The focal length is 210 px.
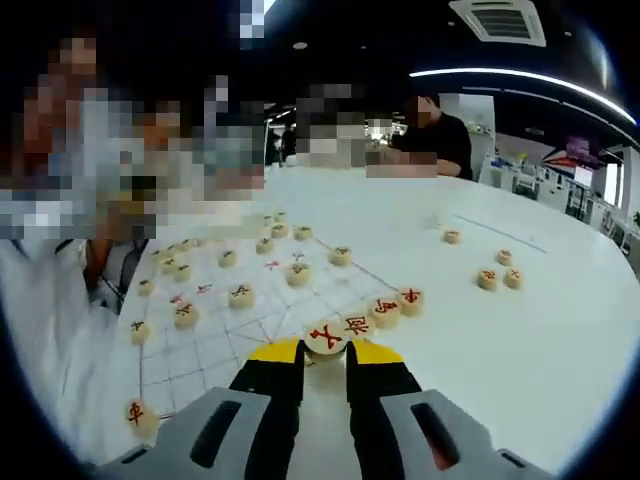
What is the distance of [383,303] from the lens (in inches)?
6.36

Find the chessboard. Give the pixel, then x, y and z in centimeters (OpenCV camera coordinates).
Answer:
(215, 335), at (-9.1, 7.9, 14.7)

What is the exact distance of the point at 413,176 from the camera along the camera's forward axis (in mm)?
882

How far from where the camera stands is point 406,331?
14.5cm

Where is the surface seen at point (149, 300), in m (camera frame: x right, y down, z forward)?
(-0.207, 0.070, 0.179)

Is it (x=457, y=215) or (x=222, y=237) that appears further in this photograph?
(x=457, y=215)

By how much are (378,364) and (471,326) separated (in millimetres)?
116

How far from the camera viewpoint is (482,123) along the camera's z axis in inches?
99.79

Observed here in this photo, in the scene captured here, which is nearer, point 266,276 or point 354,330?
point 354,330

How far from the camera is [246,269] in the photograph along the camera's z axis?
0.24m

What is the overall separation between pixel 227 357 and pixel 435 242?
28.6cm

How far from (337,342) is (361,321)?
1.74 inches

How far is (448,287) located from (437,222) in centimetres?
19.1

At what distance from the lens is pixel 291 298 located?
191 millimetres

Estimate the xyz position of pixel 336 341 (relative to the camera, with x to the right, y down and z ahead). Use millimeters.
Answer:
(7, 55, 108)

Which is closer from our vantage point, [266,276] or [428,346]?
[428,346]

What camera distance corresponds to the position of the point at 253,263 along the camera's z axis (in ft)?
0.82

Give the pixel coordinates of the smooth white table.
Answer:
(560, 340)

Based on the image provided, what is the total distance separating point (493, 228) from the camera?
306 millimetres
